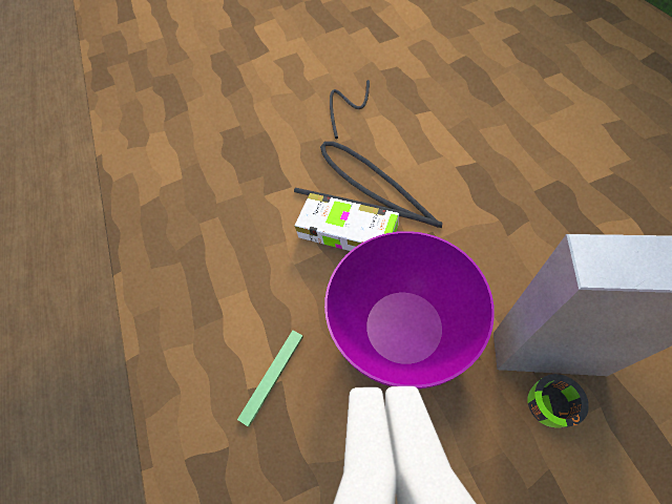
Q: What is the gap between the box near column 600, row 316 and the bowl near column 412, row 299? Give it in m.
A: 0.011 m
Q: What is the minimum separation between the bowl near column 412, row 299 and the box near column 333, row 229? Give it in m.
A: 0.014 m
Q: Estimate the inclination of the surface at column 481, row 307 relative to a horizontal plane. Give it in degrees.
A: 74°
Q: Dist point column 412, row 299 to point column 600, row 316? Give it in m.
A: 0.149 m
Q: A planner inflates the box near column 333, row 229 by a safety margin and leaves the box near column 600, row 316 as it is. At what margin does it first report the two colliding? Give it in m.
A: 0.103 m
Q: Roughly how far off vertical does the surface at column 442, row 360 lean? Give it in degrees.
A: 38°
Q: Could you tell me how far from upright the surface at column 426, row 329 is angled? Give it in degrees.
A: 90°
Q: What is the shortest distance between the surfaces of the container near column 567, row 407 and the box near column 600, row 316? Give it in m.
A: 0.006 m
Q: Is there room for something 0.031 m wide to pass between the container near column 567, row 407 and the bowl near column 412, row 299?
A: Yep
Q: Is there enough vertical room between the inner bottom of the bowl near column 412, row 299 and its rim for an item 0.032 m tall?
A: Yep
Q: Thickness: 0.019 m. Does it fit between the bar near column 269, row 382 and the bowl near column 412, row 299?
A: Yep
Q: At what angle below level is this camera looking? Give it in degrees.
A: 60°
